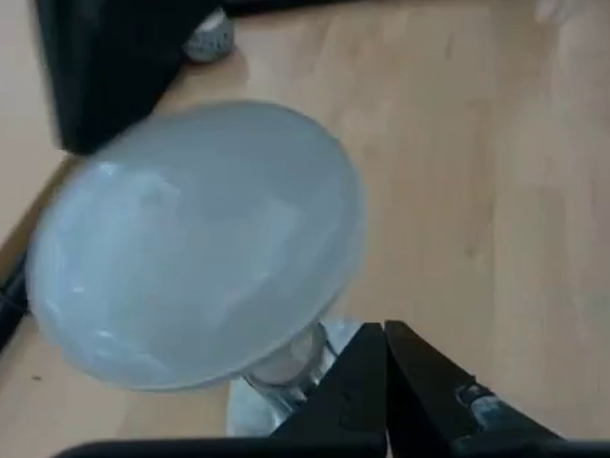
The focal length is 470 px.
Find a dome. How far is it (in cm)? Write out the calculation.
Location: (197, 241)
Endpoints: (57, 344), (339, 142)
Size in the image = sqrt((339 - 57)^2 + (344 - 142)^2) = 347 px
Physical size: about 9.4 cm
Depth = focal length * physical size / size in the image = 470 * 9.4 / 347 = 12.7 cm
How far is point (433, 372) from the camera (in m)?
0.079
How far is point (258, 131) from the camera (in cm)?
14.0
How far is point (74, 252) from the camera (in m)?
0.129
